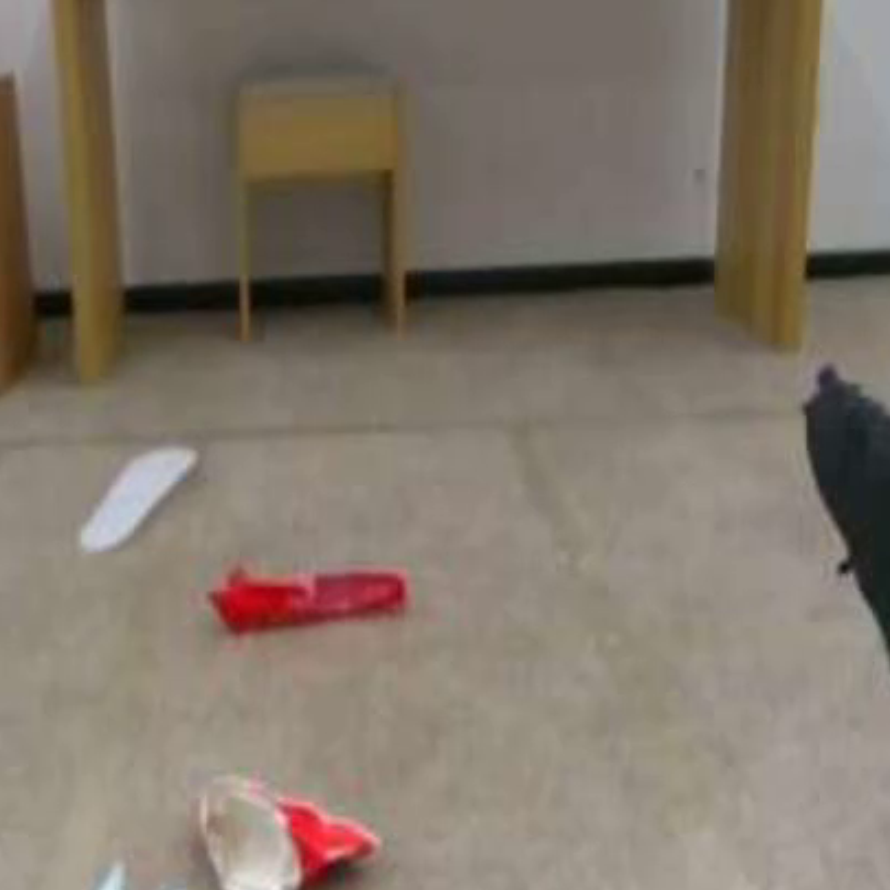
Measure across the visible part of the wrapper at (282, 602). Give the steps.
Real size ≈ 23.0 cm
Edge pixels: (212, 602), (407, 602)
Size in the image = 407 − 212 = 195 px
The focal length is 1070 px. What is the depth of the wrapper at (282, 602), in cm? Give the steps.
Distance = focal length × real size / size in the image = 1070 × 23.0 / 195 = 126.2 cm
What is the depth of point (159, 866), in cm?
92.6
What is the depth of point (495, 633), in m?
1.220
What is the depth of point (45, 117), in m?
2.438
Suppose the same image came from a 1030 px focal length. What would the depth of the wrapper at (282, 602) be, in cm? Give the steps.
Distance = focal length × real size / size in the image = 1030 × 23.0 / 195 = 121.5 cm
